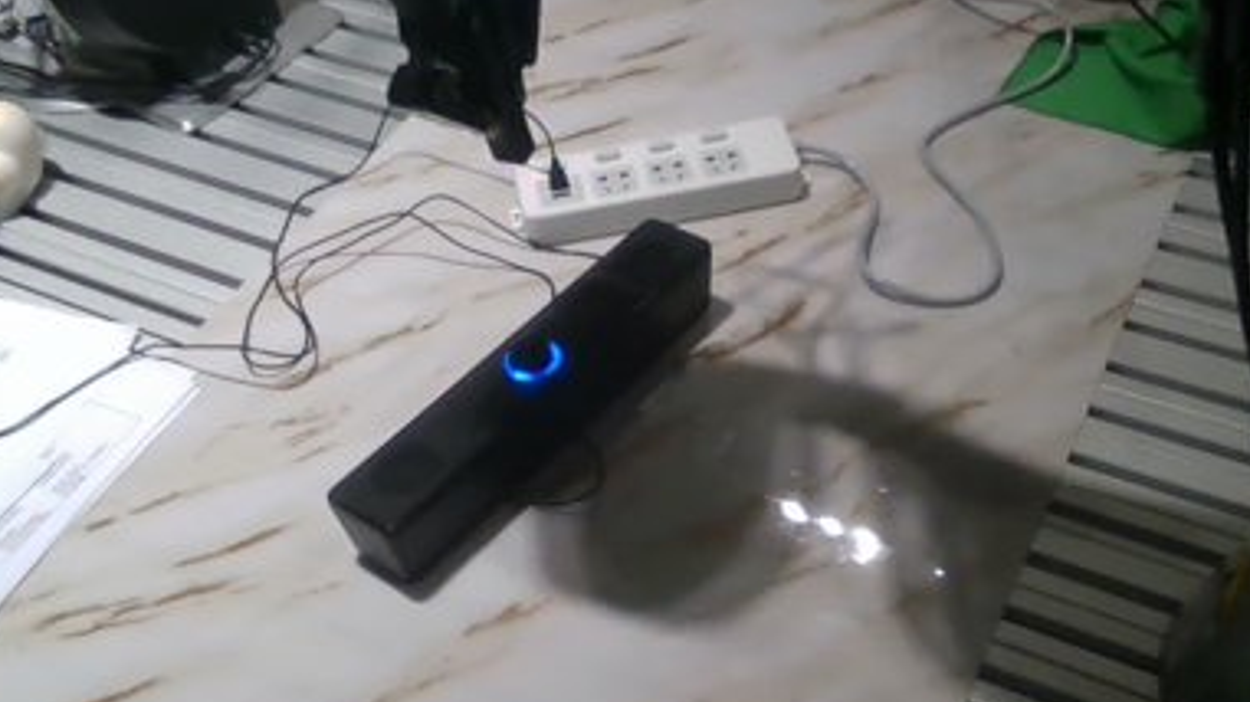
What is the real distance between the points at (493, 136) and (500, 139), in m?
0.004
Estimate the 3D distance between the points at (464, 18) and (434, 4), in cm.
1.9
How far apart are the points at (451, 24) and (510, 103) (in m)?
0.079
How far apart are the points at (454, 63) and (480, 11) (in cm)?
3.0
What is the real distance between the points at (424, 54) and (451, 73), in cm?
4.3
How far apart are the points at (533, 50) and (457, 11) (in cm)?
7.2
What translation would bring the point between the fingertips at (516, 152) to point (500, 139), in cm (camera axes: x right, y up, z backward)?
-0.5, 0.1, 2.9
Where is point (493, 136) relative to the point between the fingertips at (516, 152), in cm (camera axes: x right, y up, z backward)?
-0.9, 0.3, 3.0
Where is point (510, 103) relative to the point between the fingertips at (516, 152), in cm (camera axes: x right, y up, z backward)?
-0.1, 2.2, 2.3
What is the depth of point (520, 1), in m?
0.814
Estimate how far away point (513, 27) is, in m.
0.796
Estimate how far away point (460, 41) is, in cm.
76.6
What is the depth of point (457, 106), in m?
0.772
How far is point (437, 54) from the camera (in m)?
0.757
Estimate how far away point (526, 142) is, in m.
0.850
